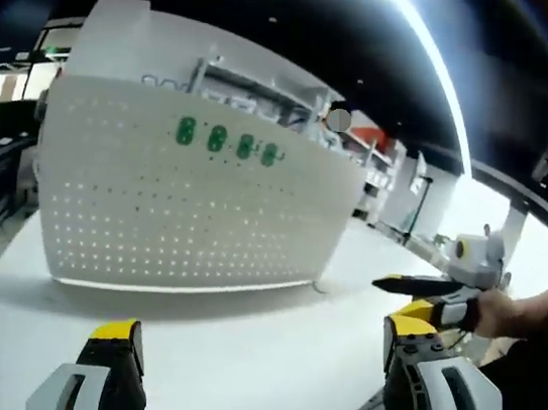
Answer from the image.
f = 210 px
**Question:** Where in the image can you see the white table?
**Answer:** (237,368)

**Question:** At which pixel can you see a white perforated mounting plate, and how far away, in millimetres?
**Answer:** (188,207), 343 mm

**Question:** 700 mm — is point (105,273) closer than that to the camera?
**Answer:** yes

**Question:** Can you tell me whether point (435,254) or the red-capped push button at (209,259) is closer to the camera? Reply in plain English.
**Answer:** I'd need a view that shows the red-capped push button, and this one doesn't.

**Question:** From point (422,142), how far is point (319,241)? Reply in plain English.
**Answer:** About 4916 mm, straight-line.

